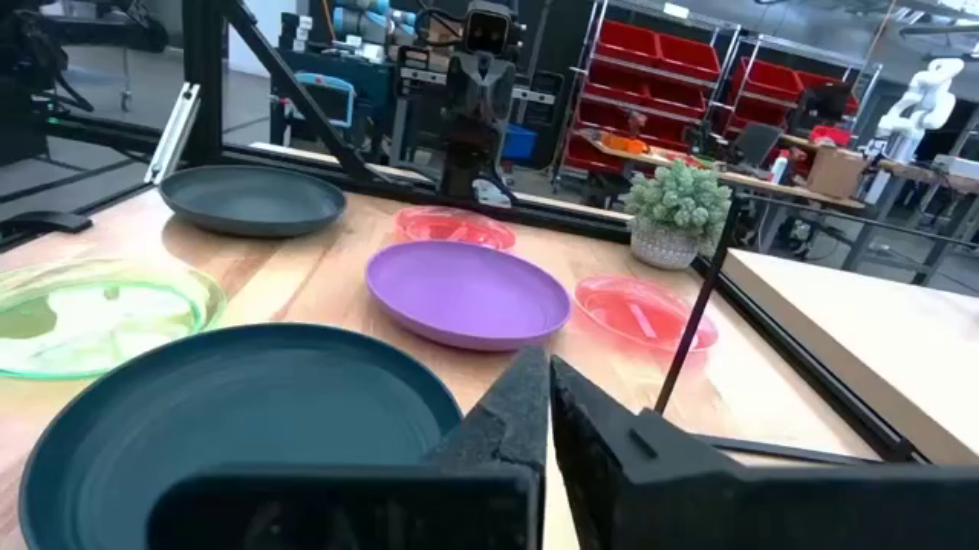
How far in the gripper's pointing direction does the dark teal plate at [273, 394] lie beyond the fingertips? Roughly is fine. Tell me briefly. 16 cm ahead.
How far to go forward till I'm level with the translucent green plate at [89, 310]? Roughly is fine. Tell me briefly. Looks like 23 cm.
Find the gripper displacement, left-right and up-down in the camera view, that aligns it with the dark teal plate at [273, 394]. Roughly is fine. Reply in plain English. Needs 14 cm left and 12 cm down to point at the dark teal plate at [273, 394].
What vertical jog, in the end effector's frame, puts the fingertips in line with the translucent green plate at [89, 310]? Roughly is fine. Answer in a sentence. For the arm to point straight at the translucent green plate at [89, 310], its up/down shift in the tool frame is 9 cm down.
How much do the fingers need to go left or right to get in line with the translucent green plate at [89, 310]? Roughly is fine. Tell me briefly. Probably 30 cm left.
